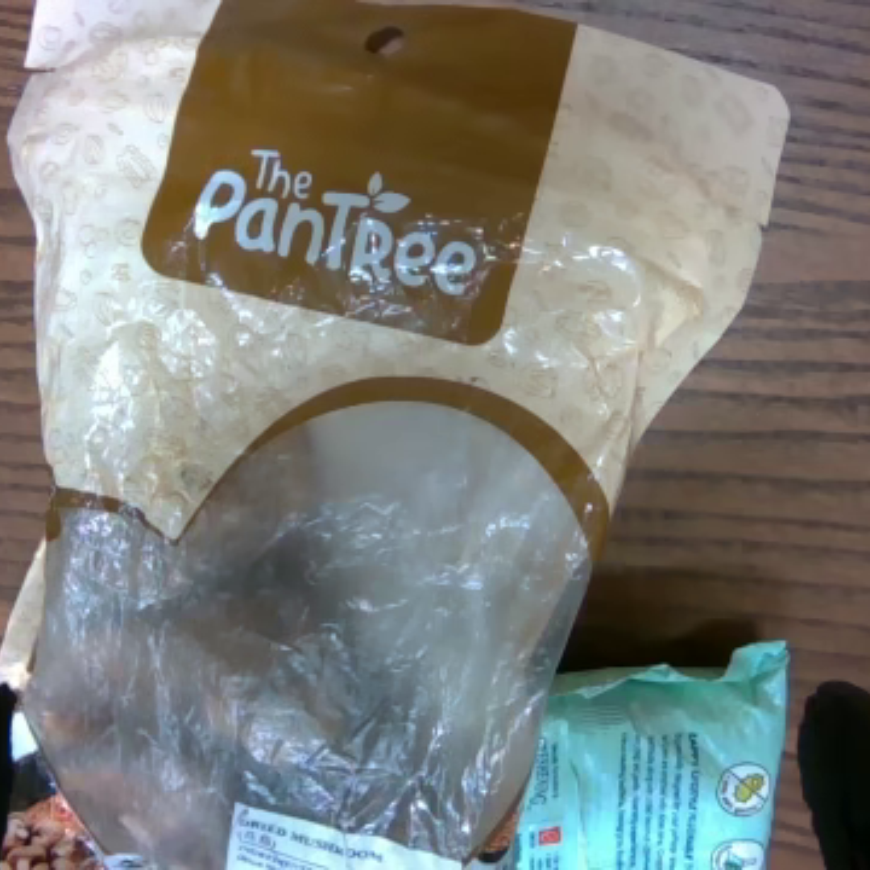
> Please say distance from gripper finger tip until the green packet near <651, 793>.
About 10.6 centimetres from the green packet near <651, 793>.
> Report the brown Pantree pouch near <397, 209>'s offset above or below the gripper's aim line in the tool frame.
The gripper should go 4.9 centimetres up.
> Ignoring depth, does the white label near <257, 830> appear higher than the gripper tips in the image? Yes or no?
No.
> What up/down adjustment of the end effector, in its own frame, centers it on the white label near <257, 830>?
Move the gripper 7.3 centimetres down.
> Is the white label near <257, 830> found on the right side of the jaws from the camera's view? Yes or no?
no
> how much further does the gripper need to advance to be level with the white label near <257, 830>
Estimated 4.2 centimetres.
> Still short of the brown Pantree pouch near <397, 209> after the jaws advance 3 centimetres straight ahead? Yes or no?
yes
